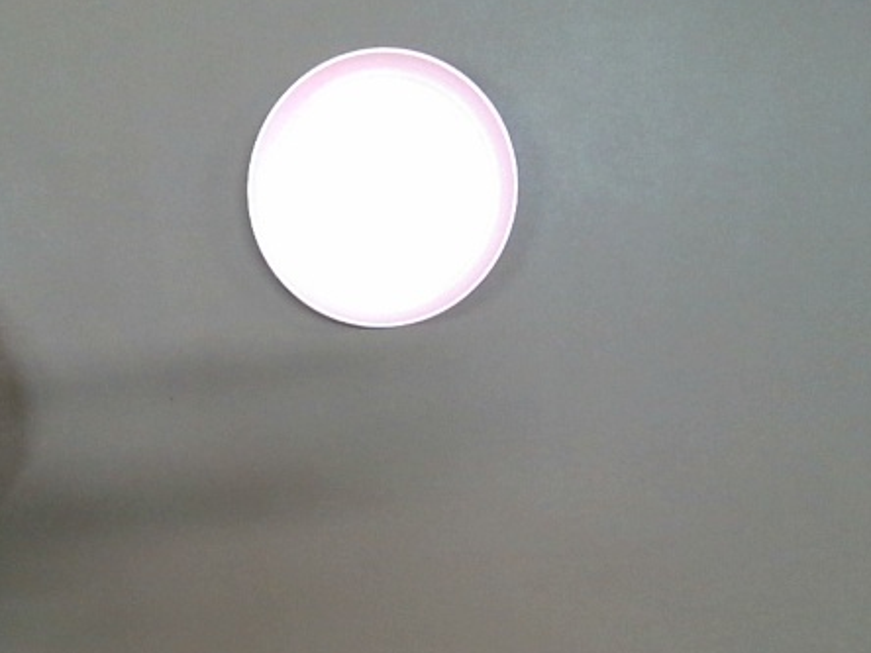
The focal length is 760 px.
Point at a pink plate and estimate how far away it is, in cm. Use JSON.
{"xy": [383, 185], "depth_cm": 56.6}
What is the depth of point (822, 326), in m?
0.579
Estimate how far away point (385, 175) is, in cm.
56.4
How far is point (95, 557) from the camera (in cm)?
66.0
